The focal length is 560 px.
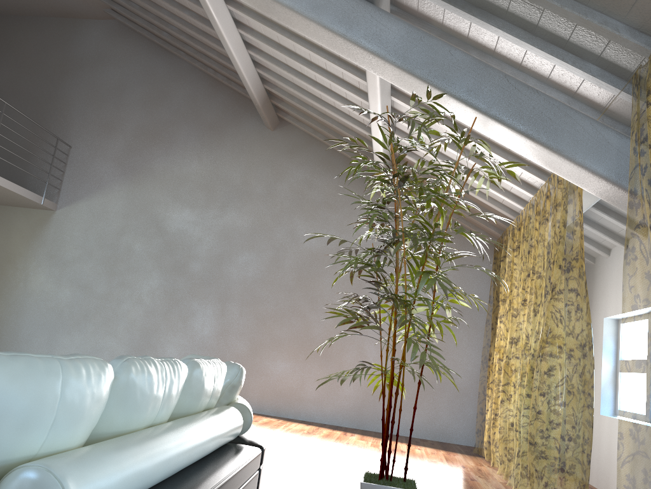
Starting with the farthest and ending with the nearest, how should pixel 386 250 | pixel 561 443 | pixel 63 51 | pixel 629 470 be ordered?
pixel 561 443, pixel 63 51, pixel 629 470, pixel 386 250

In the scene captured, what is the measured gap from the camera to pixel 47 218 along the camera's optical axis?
8.66 meters

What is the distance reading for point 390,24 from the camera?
145 inches

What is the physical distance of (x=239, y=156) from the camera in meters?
8.50

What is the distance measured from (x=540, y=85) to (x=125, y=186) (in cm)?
657

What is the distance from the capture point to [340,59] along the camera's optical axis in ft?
18.0

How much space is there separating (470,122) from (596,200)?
1.36m

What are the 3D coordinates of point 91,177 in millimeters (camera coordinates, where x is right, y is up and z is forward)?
(-3624, 1037, 8720)

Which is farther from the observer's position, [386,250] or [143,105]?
[143,105]

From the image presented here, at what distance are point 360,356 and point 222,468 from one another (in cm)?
617

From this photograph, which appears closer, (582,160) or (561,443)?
(582,160)

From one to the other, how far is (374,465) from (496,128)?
3.08 metres

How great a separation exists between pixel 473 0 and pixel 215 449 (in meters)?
3.10

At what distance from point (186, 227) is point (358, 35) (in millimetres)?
5320

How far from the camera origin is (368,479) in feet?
9.65

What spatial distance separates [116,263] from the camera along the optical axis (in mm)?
8374

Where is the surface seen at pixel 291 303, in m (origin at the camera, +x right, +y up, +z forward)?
(-0.48, -0.83, 7.93)

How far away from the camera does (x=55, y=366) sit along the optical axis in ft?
3.13

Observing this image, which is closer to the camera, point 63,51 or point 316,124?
point 316,124

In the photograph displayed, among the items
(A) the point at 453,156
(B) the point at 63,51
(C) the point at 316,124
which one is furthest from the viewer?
(B) the point at 63,51

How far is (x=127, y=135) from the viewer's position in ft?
28.9

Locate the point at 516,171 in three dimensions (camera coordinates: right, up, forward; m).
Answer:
(1.82, 0.69, 5.36)

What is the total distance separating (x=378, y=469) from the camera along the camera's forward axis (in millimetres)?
4771
